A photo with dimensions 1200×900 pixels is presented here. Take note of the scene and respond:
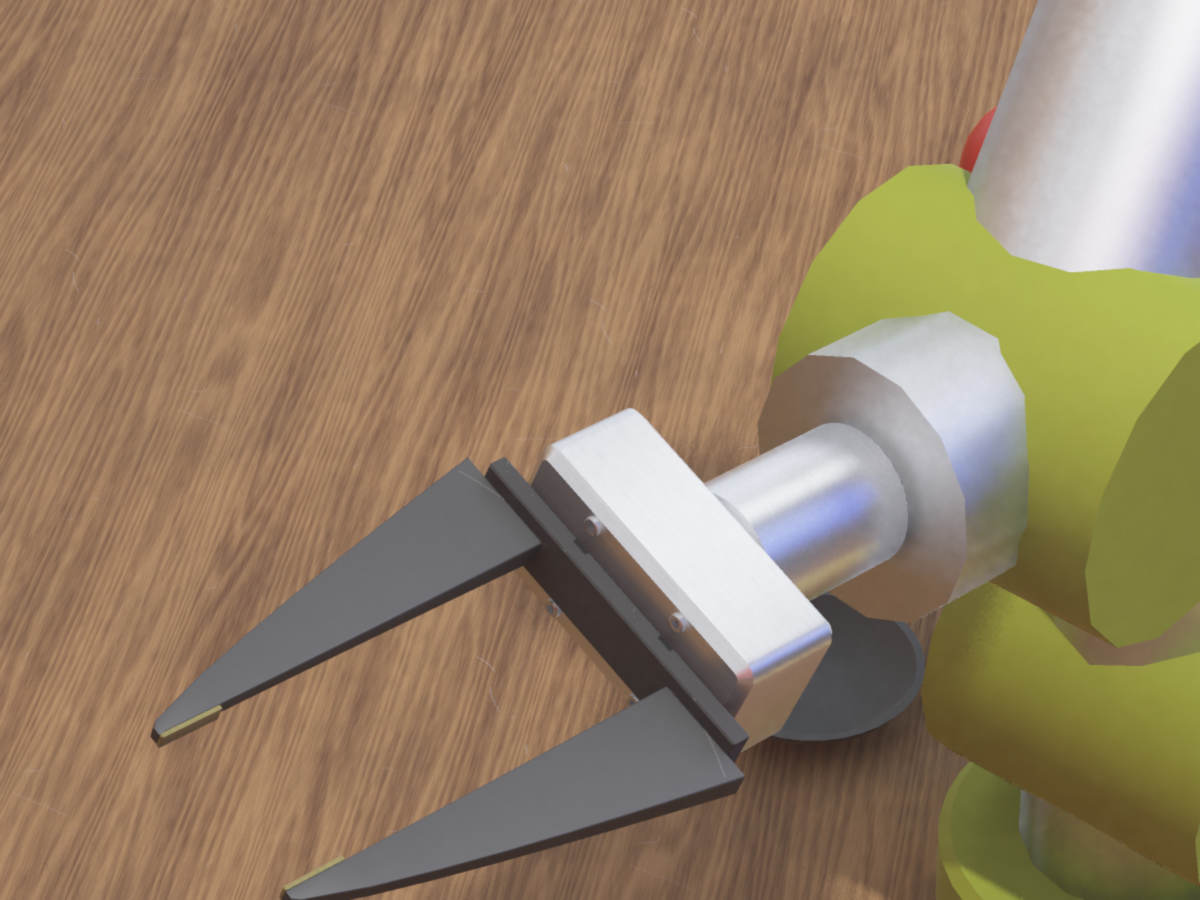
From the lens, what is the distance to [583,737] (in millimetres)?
1005

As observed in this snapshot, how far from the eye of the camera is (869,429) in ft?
3.548

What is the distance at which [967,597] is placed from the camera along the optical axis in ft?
4.337

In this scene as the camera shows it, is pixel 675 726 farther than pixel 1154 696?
No

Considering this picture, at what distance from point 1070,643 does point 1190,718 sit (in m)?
0.048

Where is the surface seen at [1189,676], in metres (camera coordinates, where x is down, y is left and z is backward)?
(0.071, -0.184, -1.280)

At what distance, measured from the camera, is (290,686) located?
4.913ft

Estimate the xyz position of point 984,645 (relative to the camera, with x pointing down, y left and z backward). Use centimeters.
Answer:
(6.3, -12.4, -131.7)

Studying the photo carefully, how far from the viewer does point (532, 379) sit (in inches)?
64.50

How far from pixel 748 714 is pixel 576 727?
1.488 ft

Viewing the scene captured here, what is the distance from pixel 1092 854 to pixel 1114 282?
0.999ft

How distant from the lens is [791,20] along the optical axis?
1.841 meters

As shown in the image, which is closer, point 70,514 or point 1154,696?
point 1154,696

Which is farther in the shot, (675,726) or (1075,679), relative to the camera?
(1075,679)

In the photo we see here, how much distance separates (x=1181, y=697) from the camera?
1279 millimetres

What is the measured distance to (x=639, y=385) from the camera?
1634 millimetres

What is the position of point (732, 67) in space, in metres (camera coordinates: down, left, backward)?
(-0.169, -0.059, -1.812)

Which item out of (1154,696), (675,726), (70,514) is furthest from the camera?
(70,514)

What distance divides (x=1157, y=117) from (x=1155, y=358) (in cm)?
7.3

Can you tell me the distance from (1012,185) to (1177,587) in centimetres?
12.0

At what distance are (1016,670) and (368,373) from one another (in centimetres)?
41.6

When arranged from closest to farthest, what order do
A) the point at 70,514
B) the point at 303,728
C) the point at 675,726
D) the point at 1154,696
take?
the point at 675,726 < the point at 1154,696 < the point at 303,728 < the point at 70,514

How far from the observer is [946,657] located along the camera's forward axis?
1326 mm
